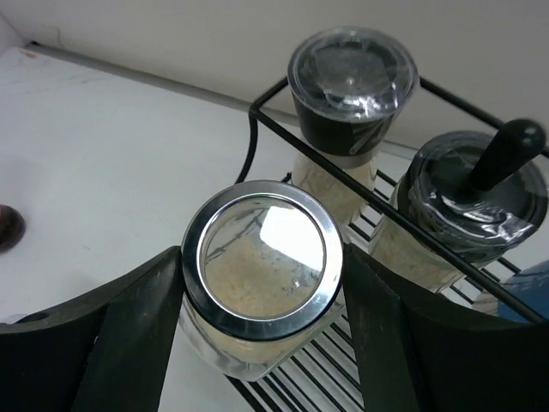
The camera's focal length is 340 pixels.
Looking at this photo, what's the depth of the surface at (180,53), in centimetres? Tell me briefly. I'd say 50.3 cm.
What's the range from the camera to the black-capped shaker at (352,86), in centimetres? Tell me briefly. Its depth is about 15.7 cm.
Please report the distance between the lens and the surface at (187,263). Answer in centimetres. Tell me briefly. That's 13.7 cm.
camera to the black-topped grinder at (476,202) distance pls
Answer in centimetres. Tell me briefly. The depth is 14.9 cm.
